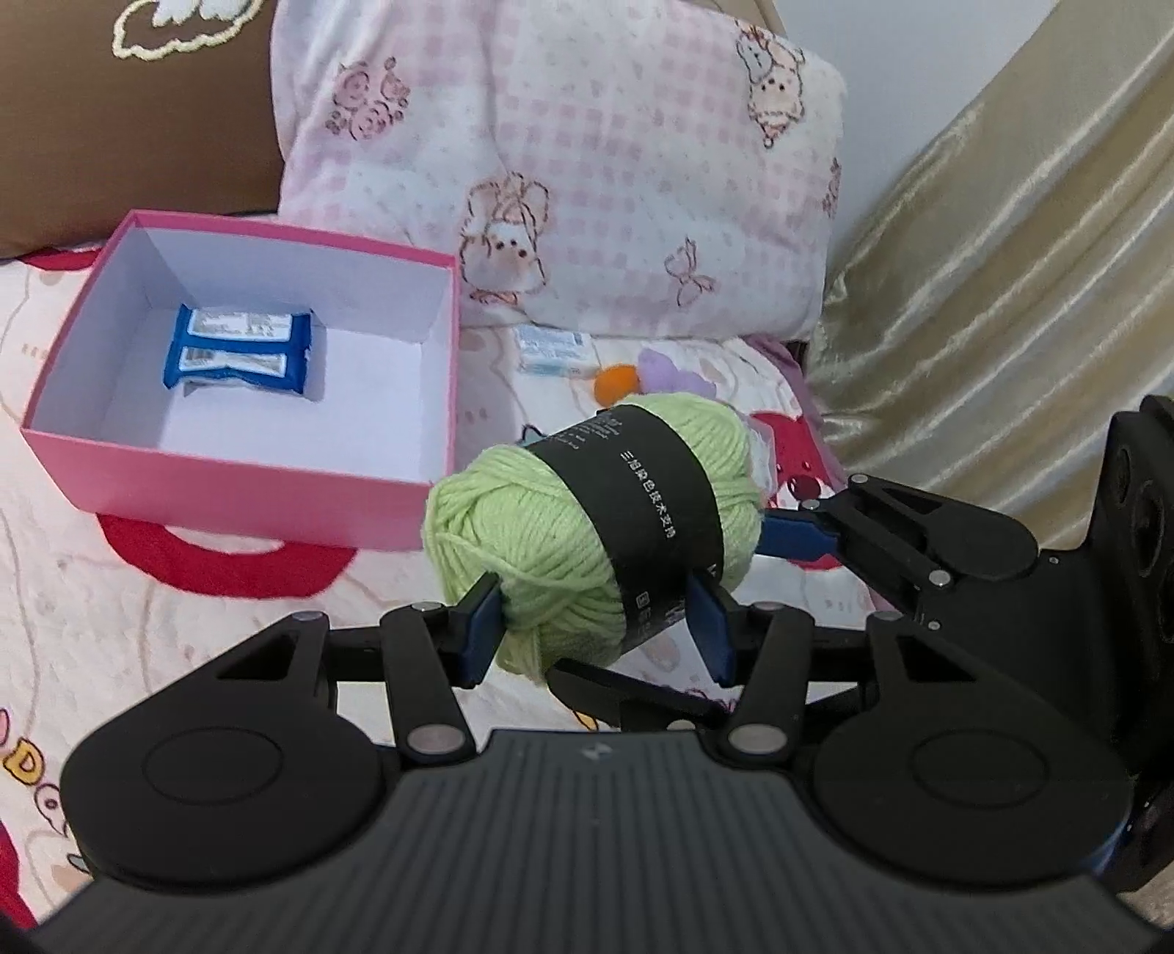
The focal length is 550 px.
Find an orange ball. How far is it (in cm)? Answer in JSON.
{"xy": [625, 379], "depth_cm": 52.1}
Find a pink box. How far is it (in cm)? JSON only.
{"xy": [352, 478], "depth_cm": 27.5}
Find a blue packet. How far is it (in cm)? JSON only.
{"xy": [218, 346], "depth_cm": 35.2}
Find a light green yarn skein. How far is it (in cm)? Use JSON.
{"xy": [507, 518], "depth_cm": 14.2}
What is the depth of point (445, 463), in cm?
31.7
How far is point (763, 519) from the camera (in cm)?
18.8
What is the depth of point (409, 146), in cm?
39.4
